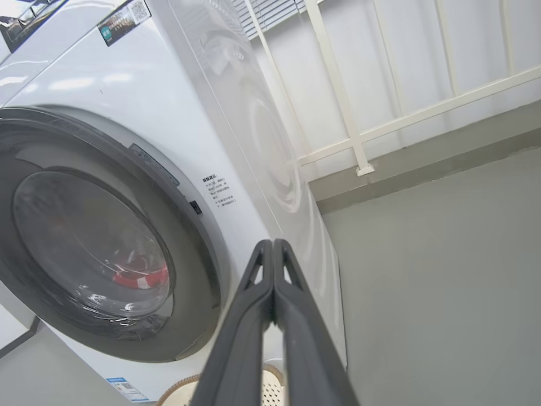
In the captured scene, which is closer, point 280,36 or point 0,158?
point 0,158

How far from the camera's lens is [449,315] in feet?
1.88

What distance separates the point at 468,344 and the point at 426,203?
0.50 meters

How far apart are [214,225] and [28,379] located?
4.352 ft

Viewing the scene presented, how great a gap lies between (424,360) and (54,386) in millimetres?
1221

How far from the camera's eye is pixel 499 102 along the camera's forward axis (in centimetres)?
107.4

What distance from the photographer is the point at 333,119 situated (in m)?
1.14

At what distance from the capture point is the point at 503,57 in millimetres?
961

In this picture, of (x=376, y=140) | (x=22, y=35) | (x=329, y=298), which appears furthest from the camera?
(x=376, y=140)

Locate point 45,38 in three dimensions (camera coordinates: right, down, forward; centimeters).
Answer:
(-26.9, -19.7, 31.1)

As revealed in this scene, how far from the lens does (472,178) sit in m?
0.92

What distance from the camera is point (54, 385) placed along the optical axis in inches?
37.61

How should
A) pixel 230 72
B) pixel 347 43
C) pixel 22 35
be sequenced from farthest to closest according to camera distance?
pixel 347 43 > pixel 230 72 > pixel 22 35

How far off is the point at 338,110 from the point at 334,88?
0.10 m

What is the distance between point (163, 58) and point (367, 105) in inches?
38.44

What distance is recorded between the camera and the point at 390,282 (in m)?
0.72

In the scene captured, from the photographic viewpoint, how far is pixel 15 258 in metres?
0.48

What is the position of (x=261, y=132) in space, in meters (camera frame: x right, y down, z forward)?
(-0.017, -0.131, 0.513)

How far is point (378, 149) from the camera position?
1.22m

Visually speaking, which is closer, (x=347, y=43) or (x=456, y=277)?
(x=456, y=277)

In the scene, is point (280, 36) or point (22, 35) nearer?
point (22, 35)

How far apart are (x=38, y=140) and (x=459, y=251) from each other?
2.878 feet

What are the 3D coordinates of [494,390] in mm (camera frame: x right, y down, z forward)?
(359, 300, 436)
